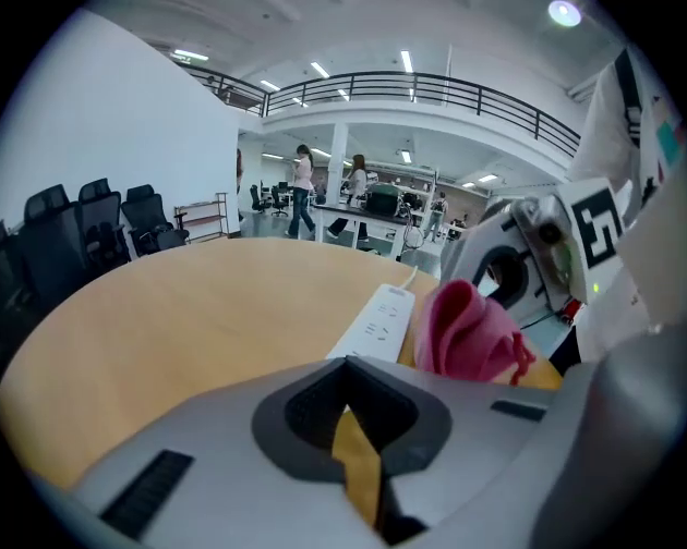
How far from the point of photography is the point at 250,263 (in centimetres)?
33.5

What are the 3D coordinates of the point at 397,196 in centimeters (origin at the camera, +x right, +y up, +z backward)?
(46.5, 67.7, -131.0)

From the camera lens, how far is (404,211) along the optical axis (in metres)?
1.43

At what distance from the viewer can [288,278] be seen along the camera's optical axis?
0.989 ft

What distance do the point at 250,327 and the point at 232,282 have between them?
0.12 metres

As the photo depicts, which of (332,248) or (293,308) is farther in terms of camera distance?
(332,248)

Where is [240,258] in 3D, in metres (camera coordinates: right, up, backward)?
(-0.238, 0.037, -0.346)

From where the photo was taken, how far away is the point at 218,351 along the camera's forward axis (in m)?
0.15

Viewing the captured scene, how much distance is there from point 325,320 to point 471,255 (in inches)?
7.26

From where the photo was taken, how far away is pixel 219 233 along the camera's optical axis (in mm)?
2257

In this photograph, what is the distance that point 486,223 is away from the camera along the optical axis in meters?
0.11

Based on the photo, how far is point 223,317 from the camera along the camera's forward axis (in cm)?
19.3

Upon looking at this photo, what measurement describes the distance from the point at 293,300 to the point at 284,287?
0.04 metres

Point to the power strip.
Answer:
[373,325]

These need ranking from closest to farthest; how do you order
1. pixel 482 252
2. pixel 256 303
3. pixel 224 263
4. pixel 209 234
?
1. pixel 482 252
2. pixel 256 303
3. pixel 224 263
4. pixel 209 234

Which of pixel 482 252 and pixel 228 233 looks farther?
pixel 228 233

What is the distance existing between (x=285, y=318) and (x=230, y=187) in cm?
309.8

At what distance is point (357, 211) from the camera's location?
1297 mm
